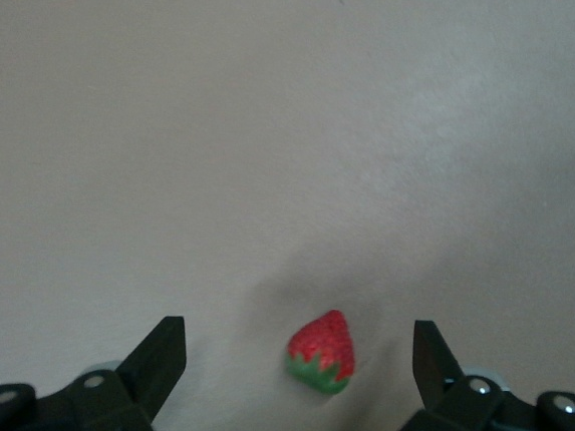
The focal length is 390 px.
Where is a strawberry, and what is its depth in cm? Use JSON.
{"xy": [319, 357], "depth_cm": 17.6}
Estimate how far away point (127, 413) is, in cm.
8.6
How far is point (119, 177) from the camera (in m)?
0.208
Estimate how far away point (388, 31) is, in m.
0.219
